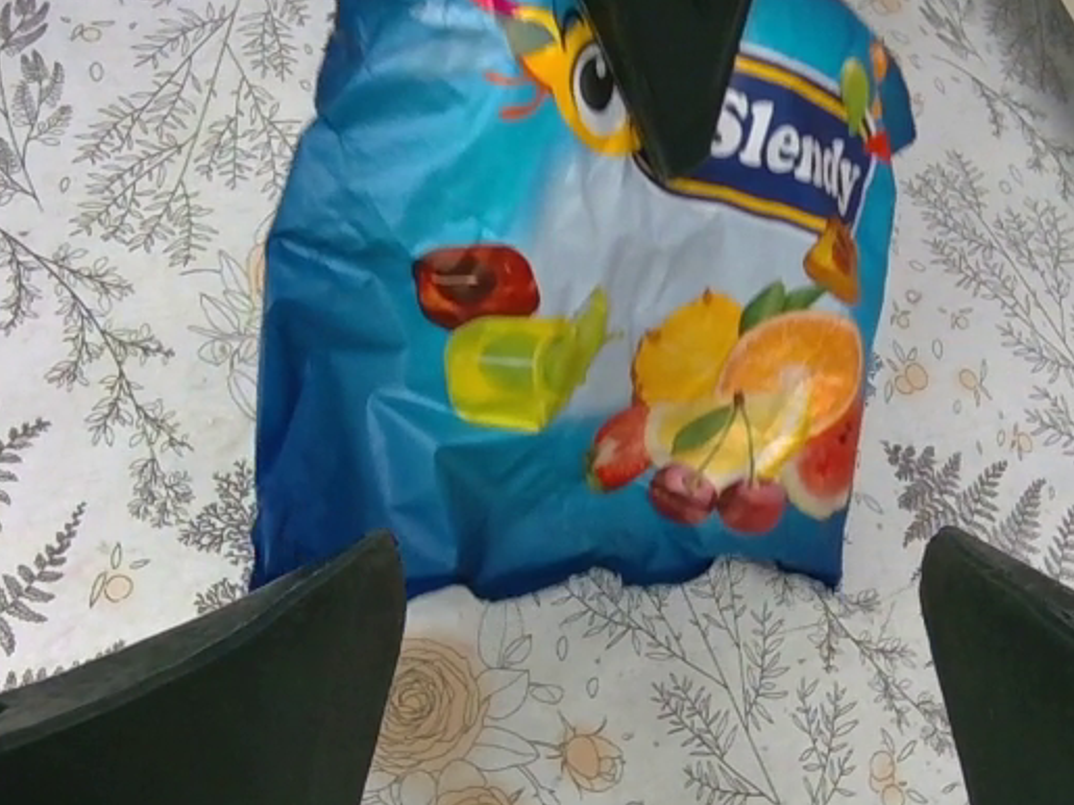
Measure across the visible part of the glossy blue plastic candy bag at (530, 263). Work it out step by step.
Real span ≈ 15.8 cm
Endpoints: (270, 247), (884, 285)
Apparent span = √((884 - 270)² + (285 - 247)²) = 615 px
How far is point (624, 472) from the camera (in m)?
0.240
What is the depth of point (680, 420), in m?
0.241
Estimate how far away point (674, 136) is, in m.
0.204
